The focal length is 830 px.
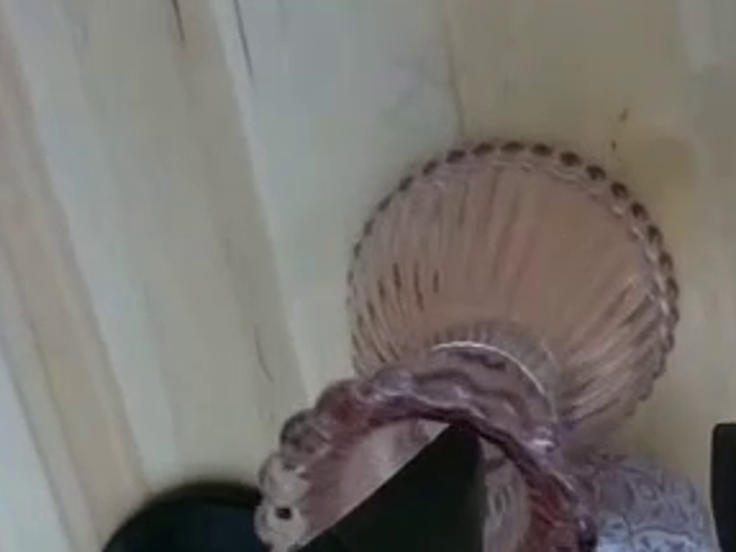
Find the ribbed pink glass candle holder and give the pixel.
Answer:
(488,358)

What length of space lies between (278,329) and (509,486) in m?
0.100

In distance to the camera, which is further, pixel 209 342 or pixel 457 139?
pixel 209 342

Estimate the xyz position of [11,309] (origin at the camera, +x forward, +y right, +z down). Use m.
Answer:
(0.211, -0.080, 0.008)

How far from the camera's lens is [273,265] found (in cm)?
19.1

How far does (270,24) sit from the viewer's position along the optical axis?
0.177 meters

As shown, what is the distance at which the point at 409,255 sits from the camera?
0.162 meters

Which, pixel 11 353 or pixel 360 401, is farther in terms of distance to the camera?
pixel 11 353

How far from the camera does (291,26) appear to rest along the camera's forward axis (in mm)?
177

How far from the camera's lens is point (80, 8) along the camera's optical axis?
18.7 centimetres

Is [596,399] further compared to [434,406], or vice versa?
[596,399]

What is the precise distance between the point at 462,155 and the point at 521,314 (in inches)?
1.74

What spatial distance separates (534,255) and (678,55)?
5.1 centimetres

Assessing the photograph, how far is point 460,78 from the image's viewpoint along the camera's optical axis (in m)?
0.170

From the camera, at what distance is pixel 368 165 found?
0.590 ft

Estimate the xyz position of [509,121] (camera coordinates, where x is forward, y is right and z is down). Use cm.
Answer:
(16.9, 2.9, -3.1)

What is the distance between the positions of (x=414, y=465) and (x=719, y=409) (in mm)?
108

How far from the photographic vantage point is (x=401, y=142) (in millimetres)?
176
